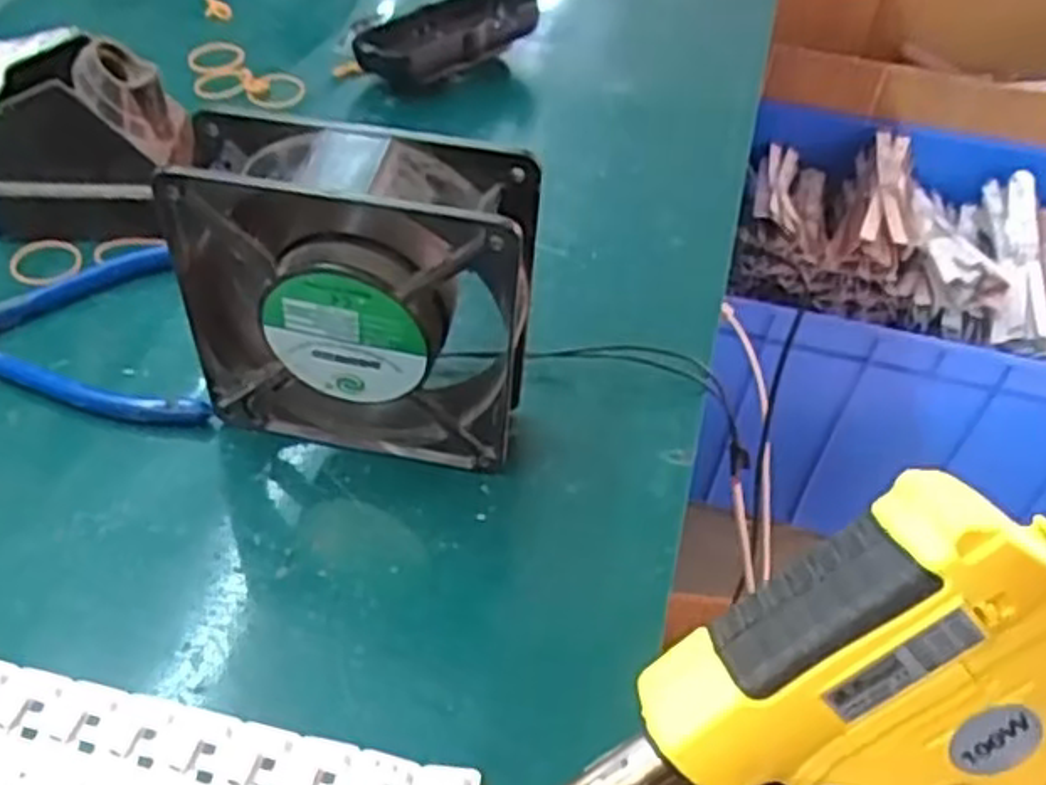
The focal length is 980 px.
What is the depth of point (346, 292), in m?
0.33
